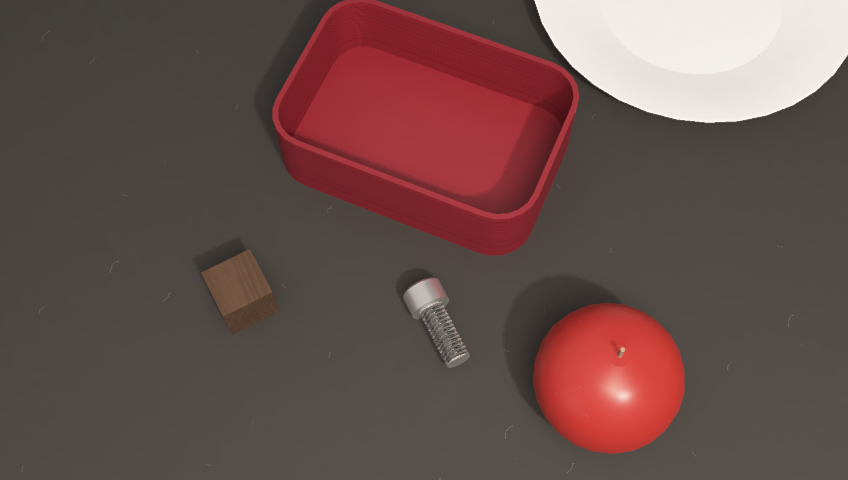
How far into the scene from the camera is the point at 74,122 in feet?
2.342

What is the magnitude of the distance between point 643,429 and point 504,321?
0.399ft

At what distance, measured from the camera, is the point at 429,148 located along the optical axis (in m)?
0.701

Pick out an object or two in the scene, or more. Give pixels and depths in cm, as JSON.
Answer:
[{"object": "cube", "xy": [240, 291], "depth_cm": 62.8}]

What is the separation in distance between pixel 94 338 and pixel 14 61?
21.9 centimetres

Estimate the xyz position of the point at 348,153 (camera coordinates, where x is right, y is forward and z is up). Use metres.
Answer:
(-0.050, 0.700, 0.057)

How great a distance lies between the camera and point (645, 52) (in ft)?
2.400

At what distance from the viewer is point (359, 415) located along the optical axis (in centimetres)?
62.9

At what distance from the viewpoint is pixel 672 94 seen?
707mm

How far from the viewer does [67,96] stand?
723mm

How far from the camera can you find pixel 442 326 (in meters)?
0.632

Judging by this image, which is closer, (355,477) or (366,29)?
(355,477)

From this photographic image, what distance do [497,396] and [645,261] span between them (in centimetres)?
13.0

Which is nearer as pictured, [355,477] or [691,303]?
[355,477]

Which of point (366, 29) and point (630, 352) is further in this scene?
point (366, 29)

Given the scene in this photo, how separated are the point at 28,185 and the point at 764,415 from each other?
0.486 m

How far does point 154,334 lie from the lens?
0.651 meters

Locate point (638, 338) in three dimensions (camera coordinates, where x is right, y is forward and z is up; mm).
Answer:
(115, 569, -53)
